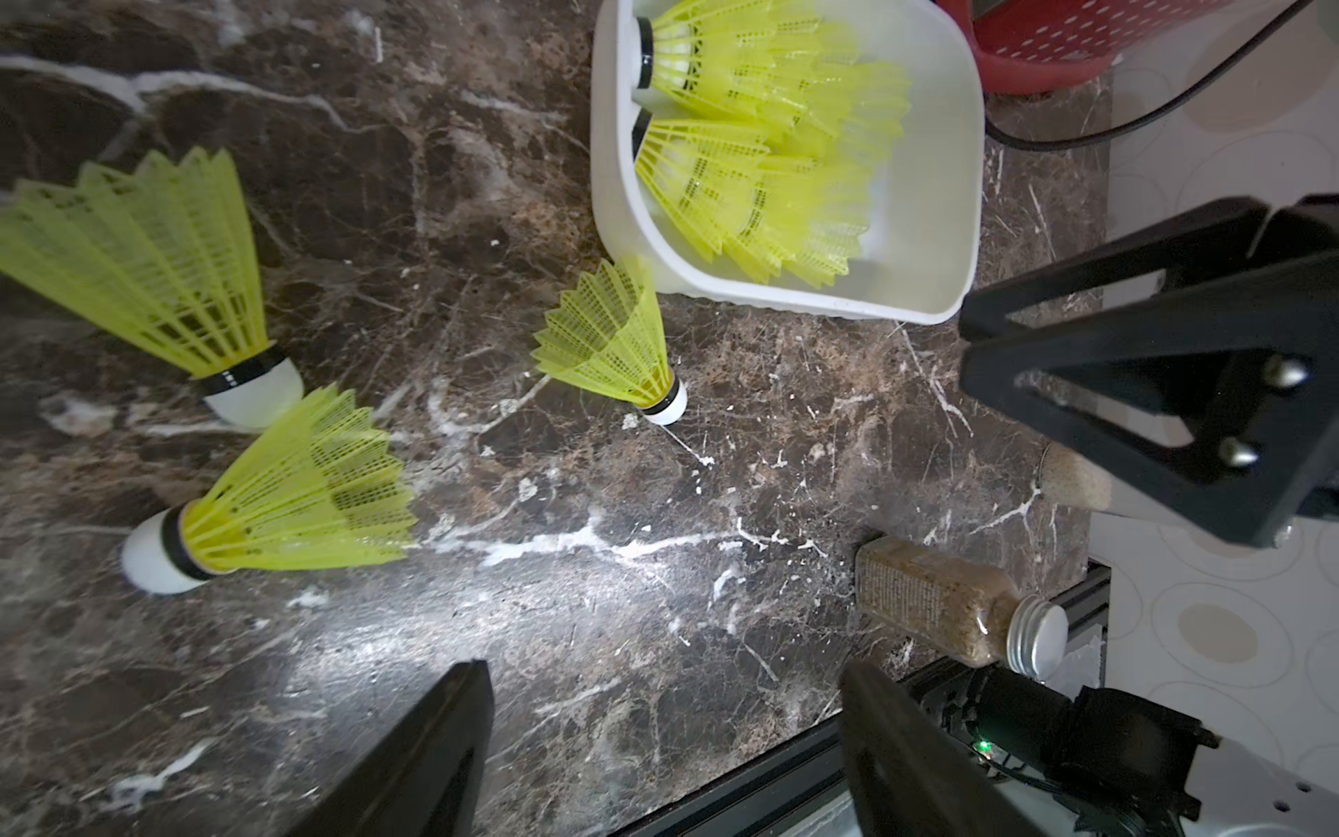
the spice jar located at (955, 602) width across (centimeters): 5.7
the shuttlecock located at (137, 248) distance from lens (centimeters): 12.5
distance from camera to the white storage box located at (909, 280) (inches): 12.7
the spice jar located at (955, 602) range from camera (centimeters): 28.9
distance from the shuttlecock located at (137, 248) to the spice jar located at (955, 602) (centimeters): 39.1
